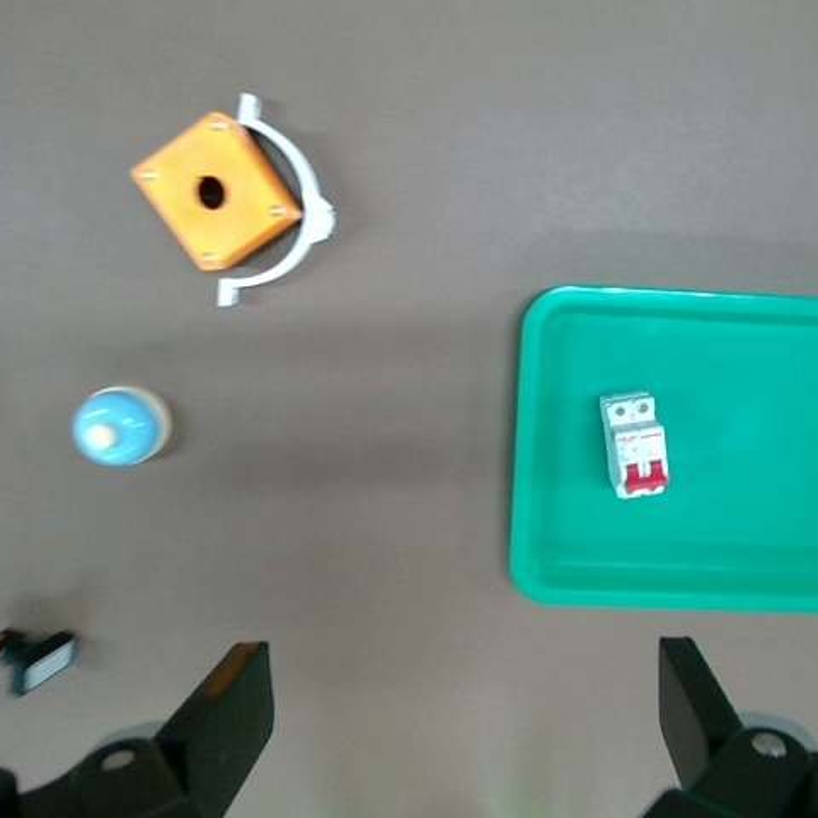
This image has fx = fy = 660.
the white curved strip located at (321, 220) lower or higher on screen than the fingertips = higher
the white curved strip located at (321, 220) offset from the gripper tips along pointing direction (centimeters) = 34.9
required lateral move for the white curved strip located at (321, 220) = left
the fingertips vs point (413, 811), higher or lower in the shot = higher
